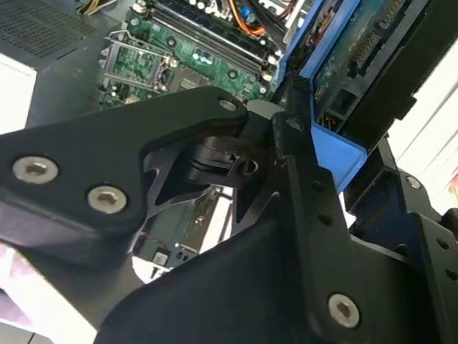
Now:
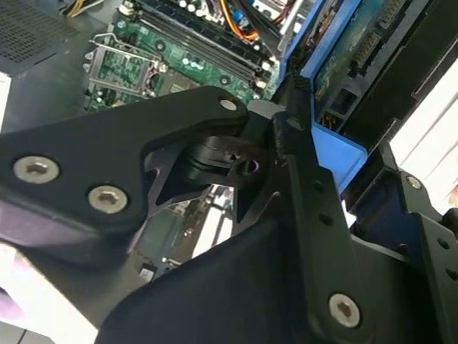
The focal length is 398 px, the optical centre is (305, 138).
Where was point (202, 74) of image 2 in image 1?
[211, 68]
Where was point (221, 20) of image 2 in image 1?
[228, 16]
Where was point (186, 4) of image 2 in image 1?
[195, 2]
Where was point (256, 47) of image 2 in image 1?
[263, 42]
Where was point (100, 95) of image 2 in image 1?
[114, 90]
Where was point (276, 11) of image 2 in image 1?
[281, 7]
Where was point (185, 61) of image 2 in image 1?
[195, 56]
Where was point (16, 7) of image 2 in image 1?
[37, 6]
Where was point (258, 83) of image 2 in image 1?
[265, 76]
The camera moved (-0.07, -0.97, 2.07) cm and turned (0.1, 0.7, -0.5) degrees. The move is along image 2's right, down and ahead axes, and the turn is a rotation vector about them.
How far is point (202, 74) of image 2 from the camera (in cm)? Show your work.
Same point in image 1: (211, 68)
Lens distortion: small
With the camera's turn undone = (211, 68) rotated by (-0.1, -0.7, 0.5) degrees = (206, 68)
Disparity in y = 68 - 74 = -6 px, too small to triangulate
Depth by eye ≈ 43.0 cm
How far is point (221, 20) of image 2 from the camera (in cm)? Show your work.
Same point in image 1: (228, 16)
Lens distortion: small
With the camera's turn undone = (228, 16) rotated by (-0.1, -0.7, 0.5) degrees = (224, 16)
Disparity in y = 16 - 20 = -4 px, too small to triangulate
Depth by eye ≈ 38.3 cm
